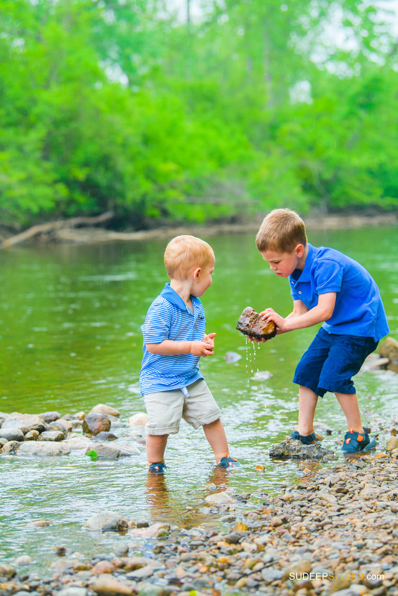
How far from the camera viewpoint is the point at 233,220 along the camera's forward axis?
37688 millimetres

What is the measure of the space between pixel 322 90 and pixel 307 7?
758 centimetres

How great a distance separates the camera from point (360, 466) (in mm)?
4145

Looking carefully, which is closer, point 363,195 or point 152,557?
point 152,557

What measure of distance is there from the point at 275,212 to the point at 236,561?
220 centimetres

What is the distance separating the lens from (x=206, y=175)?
35375 millimetres

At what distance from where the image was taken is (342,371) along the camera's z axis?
4453mm

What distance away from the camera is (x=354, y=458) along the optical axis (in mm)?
4383

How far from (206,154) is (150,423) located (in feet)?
114

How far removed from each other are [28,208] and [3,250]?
14.8 ft

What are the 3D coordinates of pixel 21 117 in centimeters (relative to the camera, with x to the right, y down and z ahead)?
(-760, -772, 3011)

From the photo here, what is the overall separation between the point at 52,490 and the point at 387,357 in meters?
4.45

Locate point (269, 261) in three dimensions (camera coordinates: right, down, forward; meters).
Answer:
(0.44, -0.23, 4.41)

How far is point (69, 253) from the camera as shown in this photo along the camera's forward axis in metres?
23.5

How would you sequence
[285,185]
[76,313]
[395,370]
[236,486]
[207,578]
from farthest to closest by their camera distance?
[285,185] > [76,313] > [395,370] > [236,486] > [207,578]

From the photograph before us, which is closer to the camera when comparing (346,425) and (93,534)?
(93,534)

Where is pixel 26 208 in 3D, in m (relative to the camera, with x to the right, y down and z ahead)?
(-7.18, -3.72, 29.33)

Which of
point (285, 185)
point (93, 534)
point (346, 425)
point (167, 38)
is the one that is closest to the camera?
point (93, 534)

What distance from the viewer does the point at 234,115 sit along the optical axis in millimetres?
44969

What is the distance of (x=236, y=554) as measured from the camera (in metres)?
2.94

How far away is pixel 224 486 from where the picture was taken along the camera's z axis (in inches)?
157

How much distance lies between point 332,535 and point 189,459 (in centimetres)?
166
